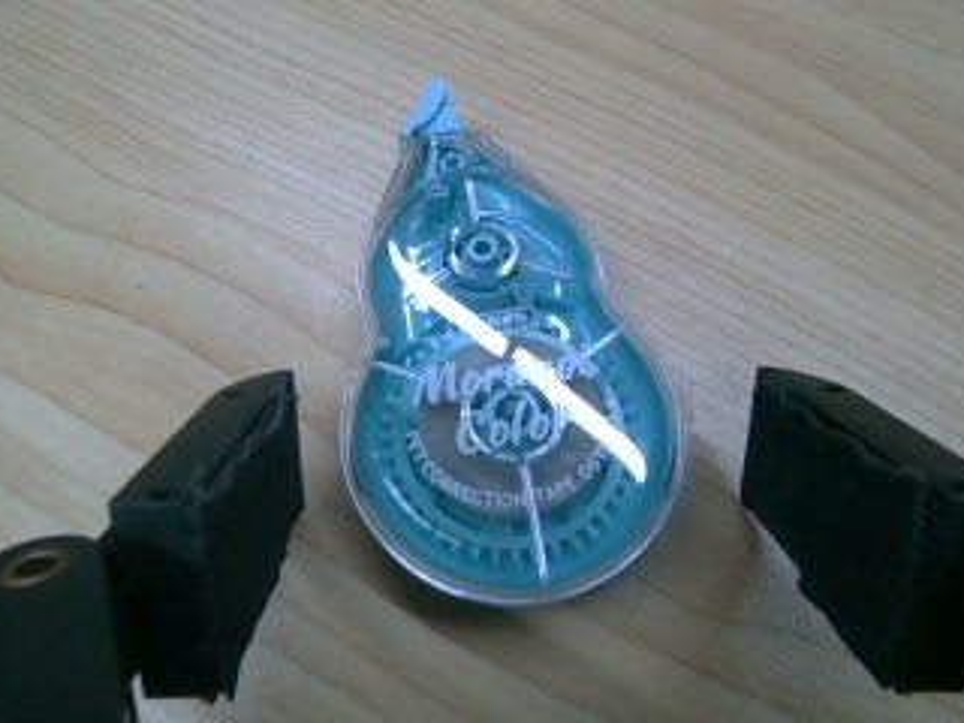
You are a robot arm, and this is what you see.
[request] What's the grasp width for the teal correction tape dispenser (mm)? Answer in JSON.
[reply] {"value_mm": 47}
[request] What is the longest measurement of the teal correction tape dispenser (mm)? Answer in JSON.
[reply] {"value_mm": 70}
